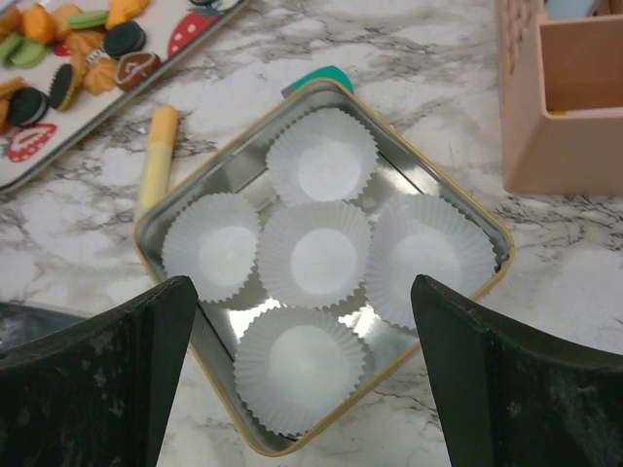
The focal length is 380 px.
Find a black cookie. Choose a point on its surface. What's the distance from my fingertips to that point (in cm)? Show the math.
Where the fingertips would meet: pixel (299, 286), depth ≈ 14.9 cm
Black cookie: pixel (29, 106), depth ≈ 39.5 cm
Ahead = object depth - fingertip depth = 39.5 - 14.9 = 24.6 cm
Right of the fingertips ≈ -29.3 cm
Down from the fingertips ≈ -15.6 cm
Total distance = √(ahead² + right² + down²) = √(24.6² + (-29.3)² + (-15.6)²) = 41.3 cm
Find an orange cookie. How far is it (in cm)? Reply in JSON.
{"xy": [37, 23], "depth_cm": 41.8}
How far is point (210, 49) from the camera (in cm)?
38.7
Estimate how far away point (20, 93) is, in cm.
40.1
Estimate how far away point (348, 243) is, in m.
0.276
